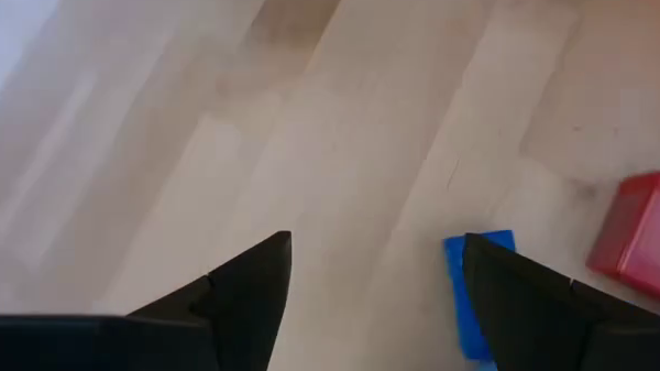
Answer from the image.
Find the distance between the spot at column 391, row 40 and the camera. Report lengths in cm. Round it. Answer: approximately 23 cm
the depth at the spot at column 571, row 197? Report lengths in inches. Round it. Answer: approximately 8 in
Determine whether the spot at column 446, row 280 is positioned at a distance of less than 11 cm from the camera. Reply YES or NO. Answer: NO
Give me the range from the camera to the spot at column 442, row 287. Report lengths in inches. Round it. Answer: approximately 8 in
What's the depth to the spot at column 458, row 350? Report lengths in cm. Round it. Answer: approximately 19 cm
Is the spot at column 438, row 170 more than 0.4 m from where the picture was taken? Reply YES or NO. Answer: NO
